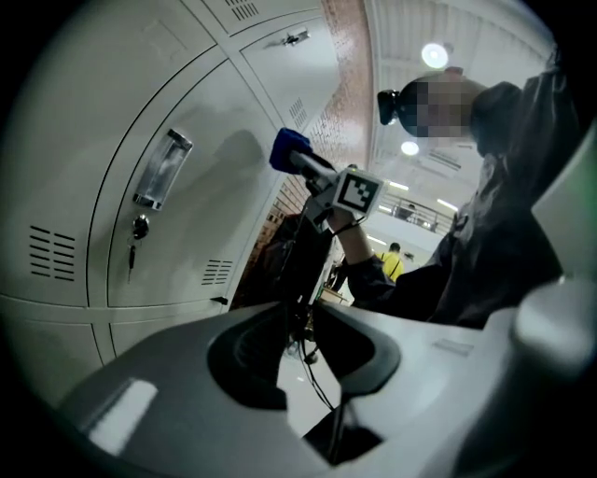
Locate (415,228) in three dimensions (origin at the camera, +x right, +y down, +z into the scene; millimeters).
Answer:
(3798, -274, 3891)

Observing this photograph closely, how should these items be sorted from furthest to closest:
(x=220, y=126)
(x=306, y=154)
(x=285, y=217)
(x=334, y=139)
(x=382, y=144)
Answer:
1. (x=382, y=144)
2. (x=334, y=139)
3. (x=285, y=217)
4. (x=306, y=154)
5. (x=220, y=126)

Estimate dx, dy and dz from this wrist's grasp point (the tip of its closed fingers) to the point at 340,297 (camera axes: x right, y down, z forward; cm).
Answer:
(46.4, 66.9, 145.5)

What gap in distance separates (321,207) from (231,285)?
285mm

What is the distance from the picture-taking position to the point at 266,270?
0.830m

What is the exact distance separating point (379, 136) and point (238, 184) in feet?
16.875

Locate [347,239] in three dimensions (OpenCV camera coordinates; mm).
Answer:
(92, 6, 265)

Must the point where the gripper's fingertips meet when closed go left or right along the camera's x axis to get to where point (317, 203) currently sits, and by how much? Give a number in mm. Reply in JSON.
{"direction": "right", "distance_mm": 25}

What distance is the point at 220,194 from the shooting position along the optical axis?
224 mm

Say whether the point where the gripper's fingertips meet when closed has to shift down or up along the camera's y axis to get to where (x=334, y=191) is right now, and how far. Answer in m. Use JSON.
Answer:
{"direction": "up", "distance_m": 0.128}

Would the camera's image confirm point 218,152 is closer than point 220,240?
Yes

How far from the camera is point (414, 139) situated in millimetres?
2977

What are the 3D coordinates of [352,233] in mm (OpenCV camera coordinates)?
(99, -5, 259)

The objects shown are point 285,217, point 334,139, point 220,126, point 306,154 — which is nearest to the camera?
point 220,126

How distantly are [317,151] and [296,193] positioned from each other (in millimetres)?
495

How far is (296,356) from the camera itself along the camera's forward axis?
48.78 inches

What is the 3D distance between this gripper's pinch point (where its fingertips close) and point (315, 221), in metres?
0.201

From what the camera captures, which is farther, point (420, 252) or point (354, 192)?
point (420, 252)

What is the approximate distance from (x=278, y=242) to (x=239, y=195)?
2.147 ft

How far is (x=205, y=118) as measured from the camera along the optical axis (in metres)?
0.144

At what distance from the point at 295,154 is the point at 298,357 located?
176.6 cm

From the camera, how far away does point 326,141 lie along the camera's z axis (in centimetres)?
132.1

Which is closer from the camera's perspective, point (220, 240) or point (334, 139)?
point (220, 240)

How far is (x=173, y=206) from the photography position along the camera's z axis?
16.1 centimetres

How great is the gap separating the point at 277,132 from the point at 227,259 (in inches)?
12.04

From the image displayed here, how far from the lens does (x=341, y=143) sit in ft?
5.682

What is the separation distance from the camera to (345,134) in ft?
5.702
